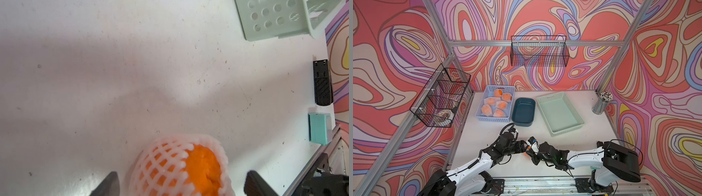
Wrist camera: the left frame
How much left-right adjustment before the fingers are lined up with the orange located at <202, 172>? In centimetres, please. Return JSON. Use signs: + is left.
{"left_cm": -1.2}
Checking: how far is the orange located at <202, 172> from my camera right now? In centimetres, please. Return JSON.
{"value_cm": 11.3}
